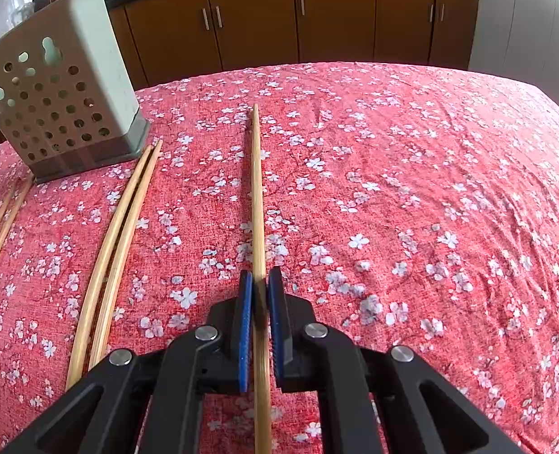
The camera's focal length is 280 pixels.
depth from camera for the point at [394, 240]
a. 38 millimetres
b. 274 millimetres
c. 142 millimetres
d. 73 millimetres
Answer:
c
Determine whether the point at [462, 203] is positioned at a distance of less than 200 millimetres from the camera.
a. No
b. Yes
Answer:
b
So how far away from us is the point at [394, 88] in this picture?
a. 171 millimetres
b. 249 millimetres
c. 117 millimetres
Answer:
b
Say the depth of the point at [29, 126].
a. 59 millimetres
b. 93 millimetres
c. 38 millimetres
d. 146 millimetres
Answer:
d
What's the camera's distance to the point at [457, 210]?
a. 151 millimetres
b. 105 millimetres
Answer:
a
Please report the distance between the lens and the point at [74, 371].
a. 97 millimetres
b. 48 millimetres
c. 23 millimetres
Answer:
a
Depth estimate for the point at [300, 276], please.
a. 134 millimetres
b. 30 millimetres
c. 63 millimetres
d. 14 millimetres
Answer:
a
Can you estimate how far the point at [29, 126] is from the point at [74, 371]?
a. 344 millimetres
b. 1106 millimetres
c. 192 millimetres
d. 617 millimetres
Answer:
c
